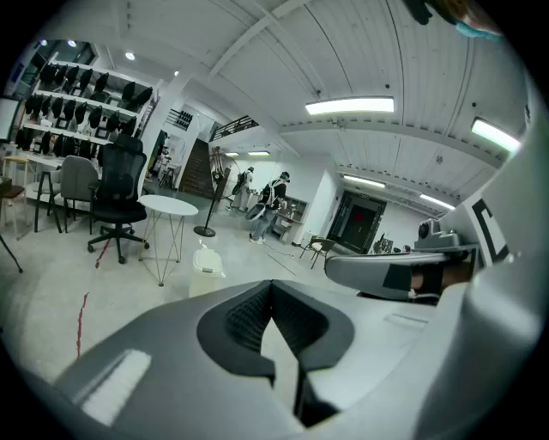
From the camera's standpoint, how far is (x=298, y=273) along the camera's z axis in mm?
2083

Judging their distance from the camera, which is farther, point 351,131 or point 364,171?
point 364,171

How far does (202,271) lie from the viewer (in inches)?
29.70

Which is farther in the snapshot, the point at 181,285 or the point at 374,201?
the point at 374,201

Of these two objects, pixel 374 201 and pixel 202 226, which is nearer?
pixel 202 226

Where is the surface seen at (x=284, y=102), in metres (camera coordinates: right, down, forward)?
(0.238, -2.282, 2.029)

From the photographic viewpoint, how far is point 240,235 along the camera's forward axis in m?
2.910

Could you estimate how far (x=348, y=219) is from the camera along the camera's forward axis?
5439mm

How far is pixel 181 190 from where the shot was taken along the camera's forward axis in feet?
11.488

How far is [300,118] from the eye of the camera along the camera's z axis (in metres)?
2.362

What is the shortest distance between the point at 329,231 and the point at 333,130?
4554 millimetres

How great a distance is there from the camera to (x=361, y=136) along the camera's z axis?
2081mm

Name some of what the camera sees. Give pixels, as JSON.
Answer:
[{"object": "office chair", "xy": [116, 198]}]

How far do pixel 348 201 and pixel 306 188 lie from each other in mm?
2981

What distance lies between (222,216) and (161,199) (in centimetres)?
202.5

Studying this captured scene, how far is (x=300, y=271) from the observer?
2.175 meters

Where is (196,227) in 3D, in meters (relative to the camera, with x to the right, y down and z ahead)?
(-1.430, 0.160, 2.219)

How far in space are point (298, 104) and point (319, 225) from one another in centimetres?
369.4
